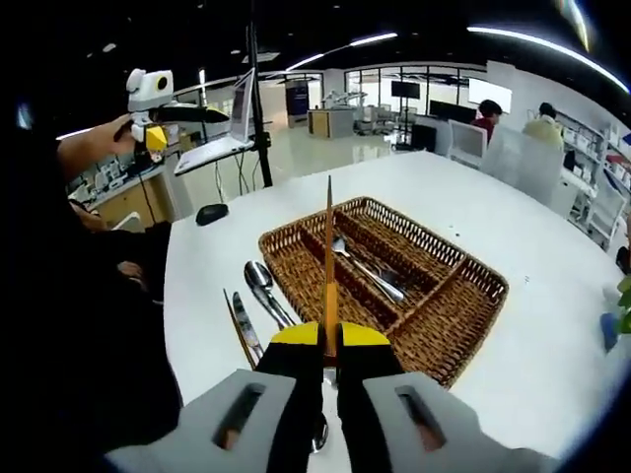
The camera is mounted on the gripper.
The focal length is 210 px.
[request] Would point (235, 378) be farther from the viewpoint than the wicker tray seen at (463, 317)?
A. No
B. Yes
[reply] A
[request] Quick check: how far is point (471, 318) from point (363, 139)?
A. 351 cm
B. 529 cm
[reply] B
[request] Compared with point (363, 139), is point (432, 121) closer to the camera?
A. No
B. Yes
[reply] B
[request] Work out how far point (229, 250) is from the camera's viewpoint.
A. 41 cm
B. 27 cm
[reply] A
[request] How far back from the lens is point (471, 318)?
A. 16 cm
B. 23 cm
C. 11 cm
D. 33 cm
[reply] B
